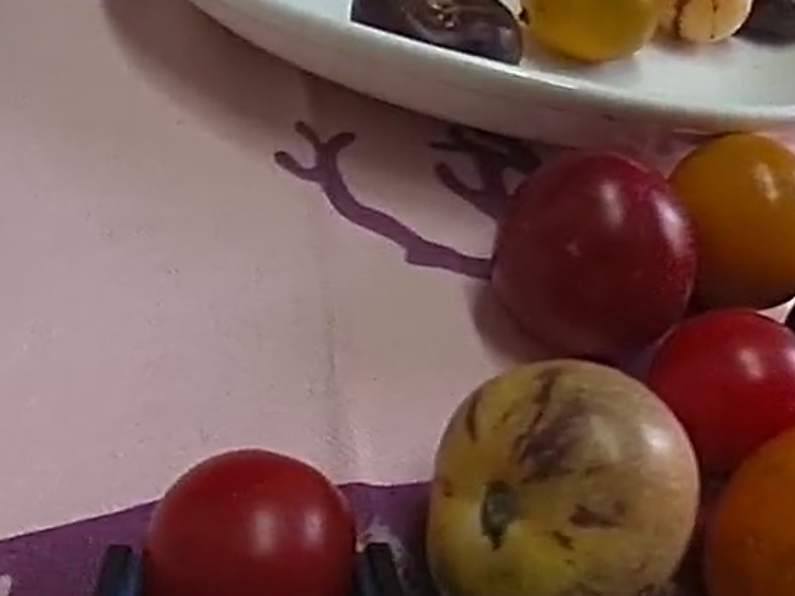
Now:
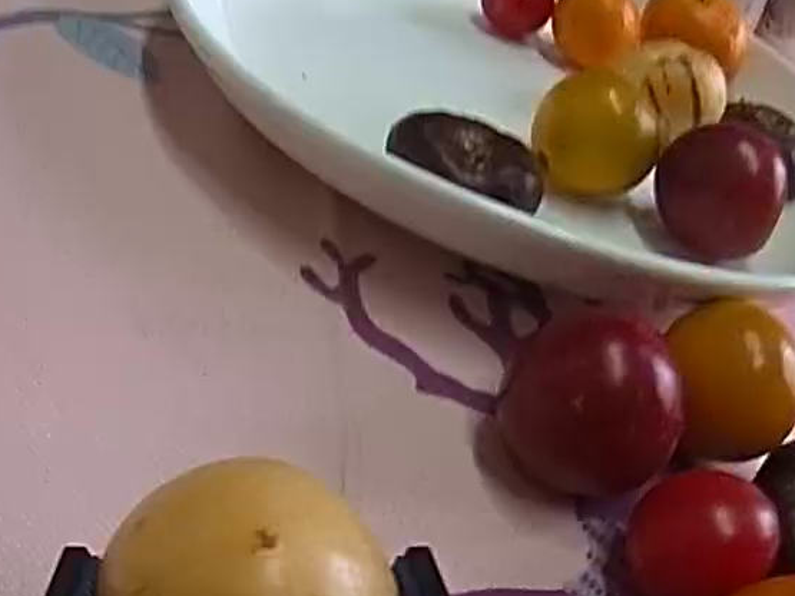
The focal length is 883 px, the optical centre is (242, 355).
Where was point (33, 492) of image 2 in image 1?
[8, 412]
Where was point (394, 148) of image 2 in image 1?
[358, 15]
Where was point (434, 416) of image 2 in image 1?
[428, 286]
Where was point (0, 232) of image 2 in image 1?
out of view
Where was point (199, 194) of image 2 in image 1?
[164, 93]
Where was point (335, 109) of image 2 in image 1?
out of view
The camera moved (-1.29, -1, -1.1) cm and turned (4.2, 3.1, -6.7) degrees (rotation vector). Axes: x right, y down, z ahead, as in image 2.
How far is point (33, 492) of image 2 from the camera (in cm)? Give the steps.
Same point in image 1: (8, 412)
Lens distortion: small
Without the rotation = (8, 412) rotated by (-4.2, -3.1, 6.7) degrees = (-55, 447)
Disparity in x = -55 - 33 = -88 px
Pixels from centre = -55 - 242 = -297 px
Depth = (focal length * move right - pixels from centre * move ahead) / disparity = (883 * (-1.29) - (-297) * (-1.1)) / (-88) = (-1139.07 - 326.7) / (-88) = -1465.77 / (-88) = 16.7 cm
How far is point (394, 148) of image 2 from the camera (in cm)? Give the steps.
Same point in image 1: (358, 15)
Lens distortion: too large to triangulate
Estimated depth: about 21.1 cm
